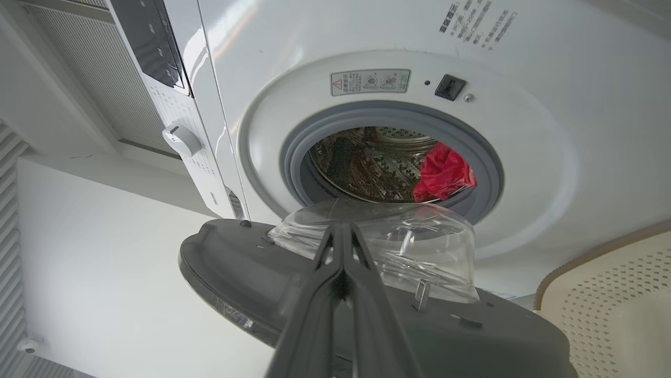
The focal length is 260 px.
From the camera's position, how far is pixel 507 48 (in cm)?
19.1

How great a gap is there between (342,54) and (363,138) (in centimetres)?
59.6

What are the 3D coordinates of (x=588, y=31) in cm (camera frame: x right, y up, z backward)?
(17.9, 12.6, -16.8)

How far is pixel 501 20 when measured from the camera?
17.7cm

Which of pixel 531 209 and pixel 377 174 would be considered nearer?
pixel 531 209

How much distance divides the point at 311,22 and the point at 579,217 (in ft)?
1.316

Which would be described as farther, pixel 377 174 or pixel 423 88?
pixel 377 174

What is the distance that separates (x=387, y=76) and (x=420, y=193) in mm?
302

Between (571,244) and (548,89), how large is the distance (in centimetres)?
30.0

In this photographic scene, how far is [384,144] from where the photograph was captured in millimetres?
815

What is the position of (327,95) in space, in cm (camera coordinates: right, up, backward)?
(-0.8, 13.0, -29.0)

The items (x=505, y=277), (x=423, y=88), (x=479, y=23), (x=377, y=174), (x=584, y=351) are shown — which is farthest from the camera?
(x=377, y=174)

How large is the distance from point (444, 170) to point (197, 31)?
38.9 cm

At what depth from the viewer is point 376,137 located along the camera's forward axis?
0.814m

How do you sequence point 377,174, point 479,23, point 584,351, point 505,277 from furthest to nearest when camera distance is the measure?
point 377,174, point 505,277, point 584,351, point 479,23

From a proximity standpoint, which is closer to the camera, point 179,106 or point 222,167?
point 179,106

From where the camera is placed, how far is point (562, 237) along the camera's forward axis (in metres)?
0.374

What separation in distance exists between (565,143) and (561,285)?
0.318 metres

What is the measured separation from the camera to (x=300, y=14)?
0.208 meters

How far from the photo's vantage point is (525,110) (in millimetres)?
244

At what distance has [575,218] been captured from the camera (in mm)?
333

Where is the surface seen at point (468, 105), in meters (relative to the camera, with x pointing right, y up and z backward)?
(0.138, 0.107, -0.259)

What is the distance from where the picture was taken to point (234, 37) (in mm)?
238
